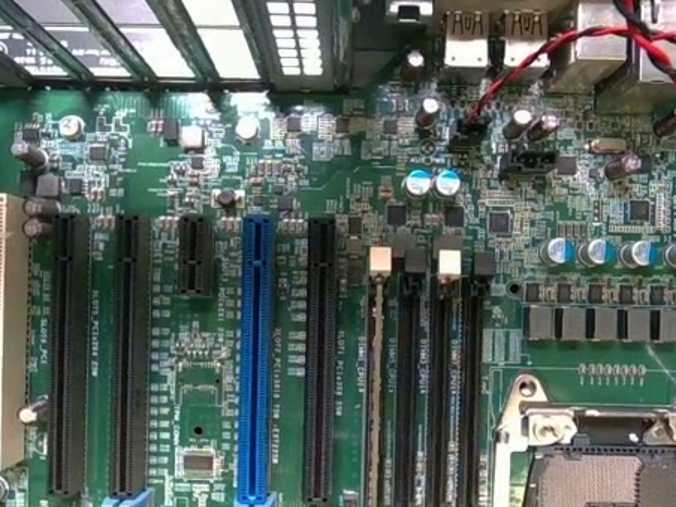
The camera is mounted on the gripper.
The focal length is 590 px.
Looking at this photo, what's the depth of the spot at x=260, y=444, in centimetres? 18
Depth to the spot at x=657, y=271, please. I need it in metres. 0.19
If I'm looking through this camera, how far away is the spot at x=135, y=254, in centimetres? 19
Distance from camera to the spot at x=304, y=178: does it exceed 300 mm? No.
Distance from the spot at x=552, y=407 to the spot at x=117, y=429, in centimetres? 14
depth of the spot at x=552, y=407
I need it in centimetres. 19
